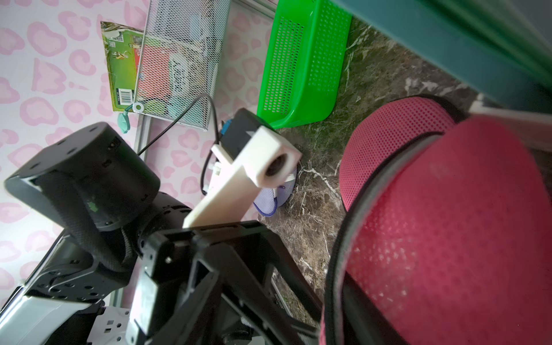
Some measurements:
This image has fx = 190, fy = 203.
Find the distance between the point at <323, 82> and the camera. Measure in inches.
about 13.8 in

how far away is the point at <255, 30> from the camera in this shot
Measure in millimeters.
about 649 mm

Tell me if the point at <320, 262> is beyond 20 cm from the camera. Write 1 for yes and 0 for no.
1

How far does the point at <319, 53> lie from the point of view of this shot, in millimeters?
about 333 mm

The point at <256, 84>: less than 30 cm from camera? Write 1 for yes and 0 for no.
0

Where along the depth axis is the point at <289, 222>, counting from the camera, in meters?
about 0.480 m

